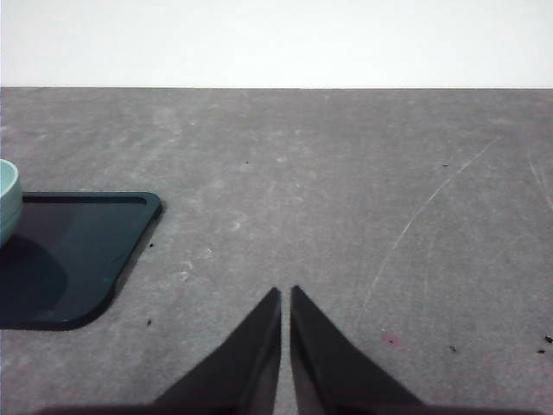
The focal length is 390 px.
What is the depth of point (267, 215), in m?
0.36
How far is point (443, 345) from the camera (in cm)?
24.2
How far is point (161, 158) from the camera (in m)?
0.47
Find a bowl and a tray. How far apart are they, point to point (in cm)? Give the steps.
Bowl: at (8, 199), depth ≈ 29.1 cm
Tray: at (79, 251), depth ≈ 31.8 cm
Gap across the image ≈ 5.7 cm
Depth gap = 31.8 - 29.1 = 2.7 cm
Straight-line distance = sqrt(gap across the image^2 + depth gap^2) = sqrt(5.7^2 + 2.7^2) = 6.3 cm
